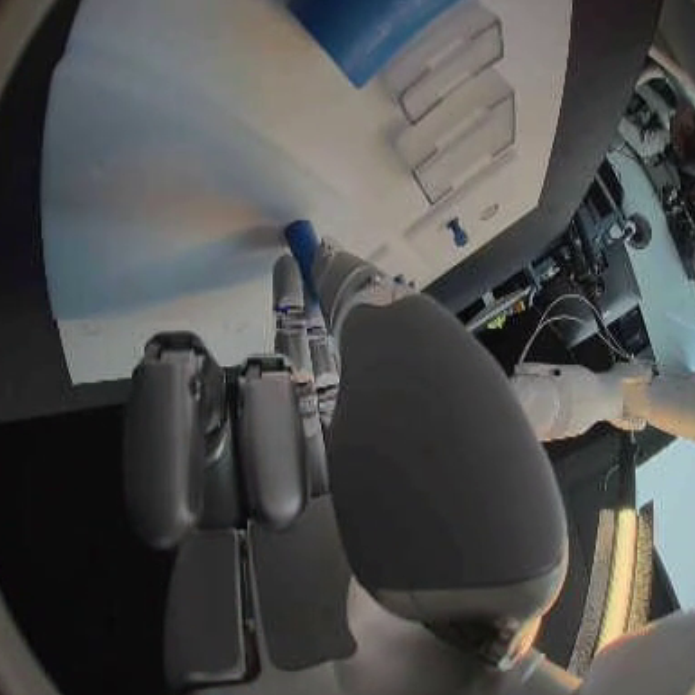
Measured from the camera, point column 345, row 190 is 135 mm away.
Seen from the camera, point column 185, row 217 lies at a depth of 100 mm.
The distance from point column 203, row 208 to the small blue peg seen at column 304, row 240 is 57 mm.
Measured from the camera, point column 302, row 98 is 80 mm away.
